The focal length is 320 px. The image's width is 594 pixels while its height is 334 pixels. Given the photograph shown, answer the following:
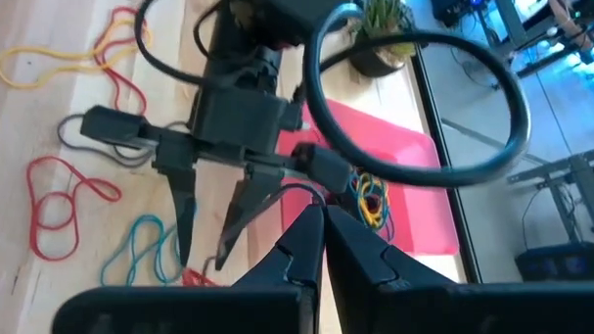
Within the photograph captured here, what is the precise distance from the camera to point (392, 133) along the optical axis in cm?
47.6

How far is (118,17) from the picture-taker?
350mm

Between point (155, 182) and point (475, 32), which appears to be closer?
point (155, 182)

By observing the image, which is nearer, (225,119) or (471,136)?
(225,119)

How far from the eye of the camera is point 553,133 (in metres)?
3.219

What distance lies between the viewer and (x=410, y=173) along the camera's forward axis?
0.300 ft

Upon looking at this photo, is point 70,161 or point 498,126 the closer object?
point 70,161

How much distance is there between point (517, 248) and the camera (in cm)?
245.2

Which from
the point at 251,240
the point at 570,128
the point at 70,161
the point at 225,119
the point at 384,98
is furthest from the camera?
the point at 570,128

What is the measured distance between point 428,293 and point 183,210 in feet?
0.678

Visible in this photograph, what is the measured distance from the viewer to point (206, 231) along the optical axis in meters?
0.321

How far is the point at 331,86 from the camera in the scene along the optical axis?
516mm

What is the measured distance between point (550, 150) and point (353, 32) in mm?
3442

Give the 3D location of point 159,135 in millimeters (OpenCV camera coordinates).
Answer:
(-93, -21, 217)

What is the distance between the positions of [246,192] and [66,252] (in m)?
0.155

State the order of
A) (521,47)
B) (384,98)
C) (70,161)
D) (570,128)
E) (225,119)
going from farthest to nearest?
(570,128)
(521,47)
(384,98)
(70,161)
(225,119)

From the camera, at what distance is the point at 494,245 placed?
7.526ft

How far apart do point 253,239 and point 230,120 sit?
19.8 cm

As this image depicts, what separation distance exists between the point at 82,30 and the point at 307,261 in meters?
0.371

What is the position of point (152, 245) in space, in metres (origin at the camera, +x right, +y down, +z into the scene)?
(-0.131, 0.071, 0.289)

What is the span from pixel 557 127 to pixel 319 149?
13.511ft

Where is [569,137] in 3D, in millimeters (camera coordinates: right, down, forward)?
(2822, -304, 3245)

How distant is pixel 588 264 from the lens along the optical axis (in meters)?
2.054
